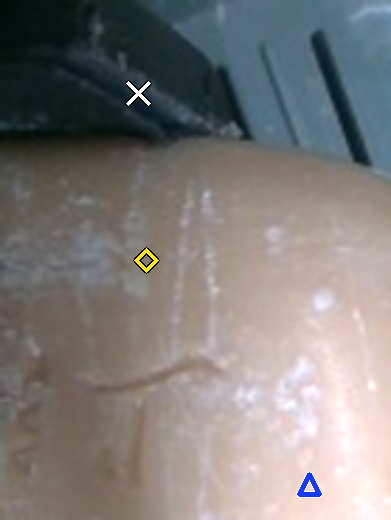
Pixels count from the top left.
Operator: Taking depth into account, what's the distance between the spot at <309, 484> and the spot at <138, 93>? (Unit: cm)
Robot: Approx. 4 centimeters
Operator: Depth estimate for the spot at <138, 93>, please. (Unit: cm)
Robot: Approx. 8 centimeters
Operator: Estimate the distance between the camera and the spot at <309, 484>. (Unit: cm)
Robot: Approx. 8 centimeters
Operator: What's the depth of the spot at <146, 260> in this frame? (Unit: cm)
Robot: Approx. 8 centimeters
